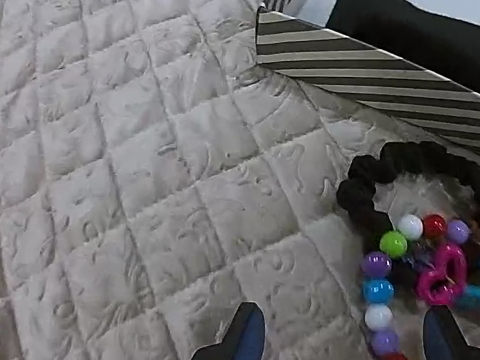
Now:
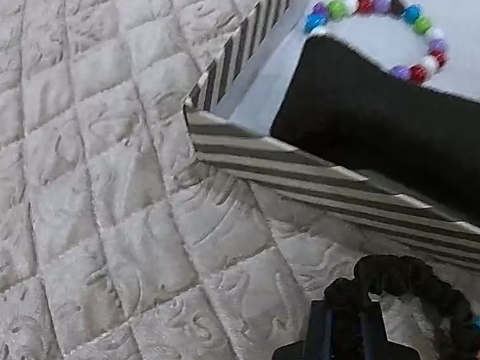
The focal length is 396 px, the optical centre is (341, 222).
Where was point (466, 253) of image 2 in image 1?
[479, 133]
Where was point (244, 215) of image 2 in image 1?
[297, 104]
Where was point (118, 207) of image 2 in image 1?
[186, 99]
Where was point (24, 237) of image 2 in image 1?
[92, 128]
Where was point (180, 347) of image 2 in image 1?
[244, 201]
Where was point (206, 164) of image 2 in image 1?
[264, 67]
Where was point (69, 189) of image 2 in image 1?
[139, 88]
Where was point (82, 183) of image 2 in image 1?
[152, 83]
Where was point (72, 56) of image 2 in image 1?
out of view
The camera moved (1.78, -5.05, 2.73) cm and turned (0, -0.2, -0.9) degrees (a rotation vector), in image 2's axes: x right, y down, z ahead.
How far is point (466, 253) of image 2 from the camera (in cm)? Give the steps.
In image 1: (479, 133)
Lens distortion: too large to triangulate
Depth ≈ 13.4 cm
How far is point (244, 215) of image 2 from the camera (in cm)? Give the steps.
In image 1: (297, 104)
Lens distortion: small
Without the rotation = (297, 104) rotated by (0, 0.2, 0.9) degrees = (300, 103)
Disparity in y = 103 - 215 = -112 px
Pixels from centre = 103 - 222 = -119 px
Depth = (focal length * move down - pixels from centre * move ahead) / disparity = (396 * (-5.05) - (-119) * 2.73) / (-112) = (-1999.8 - (-324.87)) / (-112) = -1674.93 / (-112) = 15.0 cm
